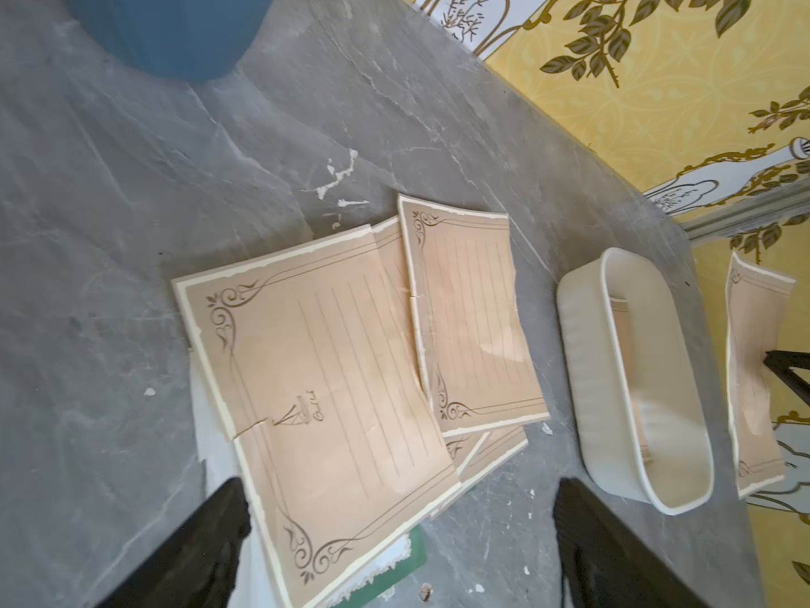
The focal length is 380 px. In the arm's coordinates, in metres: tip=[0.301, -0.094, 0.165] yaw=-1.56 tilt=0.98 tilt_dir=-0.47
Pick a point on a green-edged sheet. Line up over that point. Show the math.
Green-edged sheet: at (380, 573)
Going straight down, the gripper lands at: (252, 467)
Error right in the picture: about 0.084 m
Error up in the picture: about -0.060 m
Picture right, in the arm's axes = (cos(yaw), sin(yaw)) = (cos(-1.56), sin(-1.56)) = (0.011, -1.000)
Picture up, in the arm's axes = (-sin(yaw), cos(yaw)) = (1.000, 0.011)
Move = error right * picture right + error up * picture up = 0.084 * (0.011, -1.000) + (-0.060) * (1.000, 0.011) = (-0.059, -0.085) m
Goal = tip + move = (0.301, -0.094) + (-0.059, -0.085) = (0.242, -0.179) m
Distance to move = sqrt((-0.059)^2 + (-0.085)^2) = 0.103 m
Already lined up (within 0.02 m)? 0.103 >= 0.02, so no
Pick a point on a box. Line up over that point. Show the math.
Box: at (607, 368)
Going straight down, the gripper lands at: (252, 467)
Error right in the picture: about 0.300 m
Error up in the picture: about 0.068 m
Picture right, in the arm's axes = (cos(yaw), sin(yaw)) = (cos(-1.56), sin(-1.56)) = (0.011, -1.000)
Picture up, in the arm's axes = (-sin(yaw), cos(yaw)) = (1.000, 0.011)
Move = error right * picture right + error up * picture up = 0.300 * (0.011, -1.000) + 0.068 * (1.000, 0.011) = (0.071, -0.299) m
Goal = tip + move = (0.301, -0.094) + (0.071, -0.299) = (0.372, -0.393) m
Distance to move = sqrt(0.071^2 + (-0.299)^2) = 0.307 m
Already lined up (within 0.02 m)? 0.307 >= 0.02, so no
